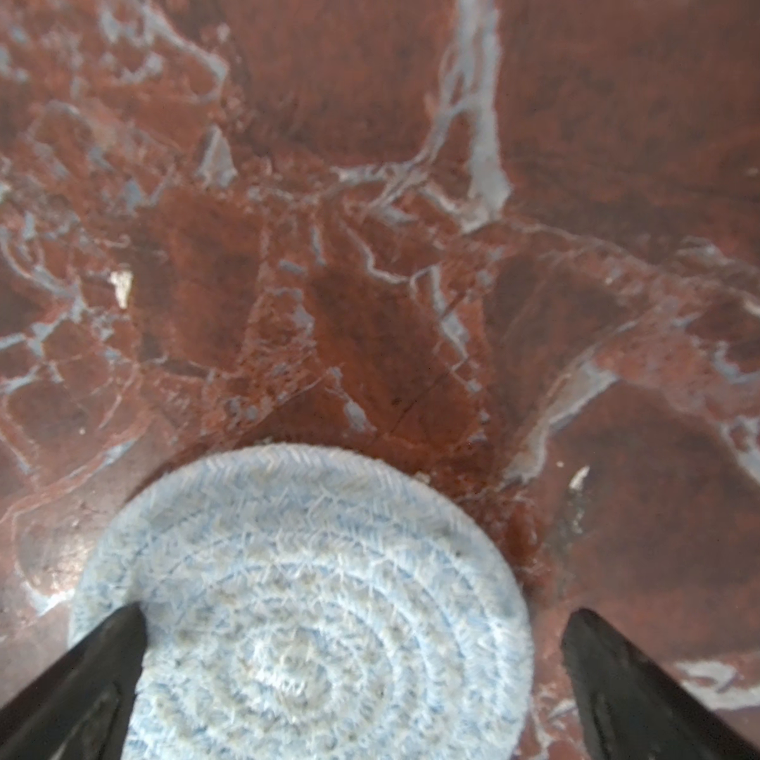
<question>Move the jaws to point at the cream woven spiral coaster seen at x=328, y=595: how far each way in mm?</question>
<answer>5 millimeters left, 7 millimeters up</answer>
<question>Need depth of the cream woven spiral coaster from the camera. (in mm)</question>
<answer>94 millimeters</answer>
